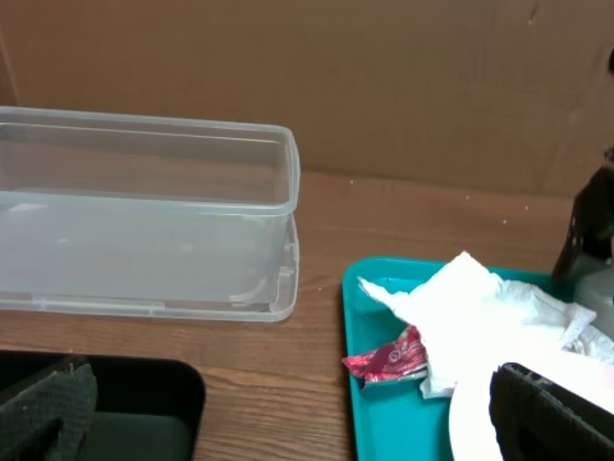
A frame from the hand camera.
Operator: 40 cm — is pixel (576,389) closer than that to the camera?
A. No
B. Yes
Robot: B
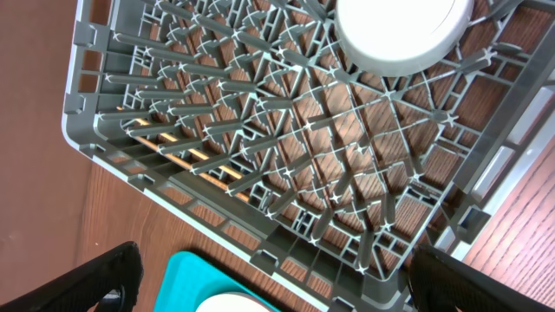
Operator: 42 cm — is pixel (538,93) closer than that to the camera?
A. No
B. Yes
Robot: B
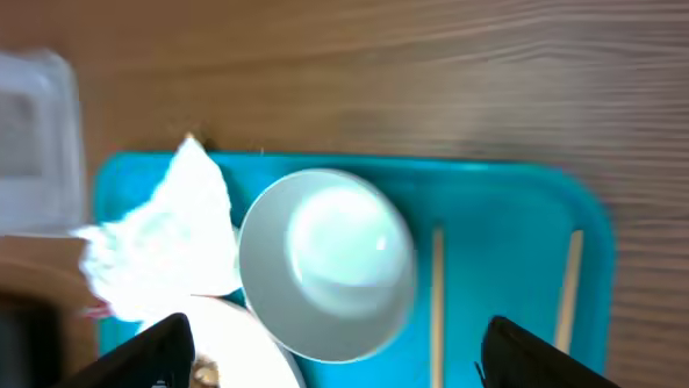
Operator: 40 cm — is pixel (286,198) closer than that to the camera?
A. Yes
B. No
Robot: A
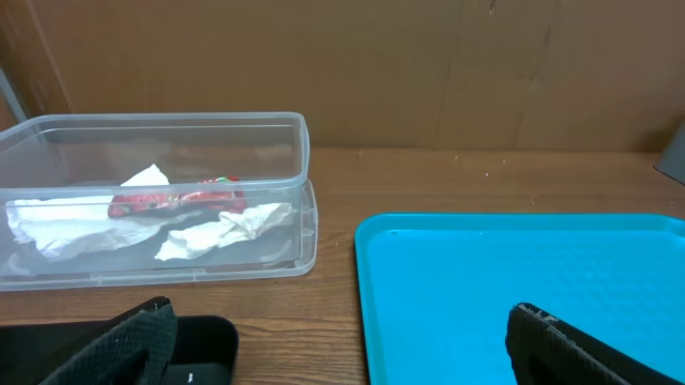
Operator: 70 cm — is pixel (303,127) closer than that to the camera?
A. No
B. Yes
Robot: B
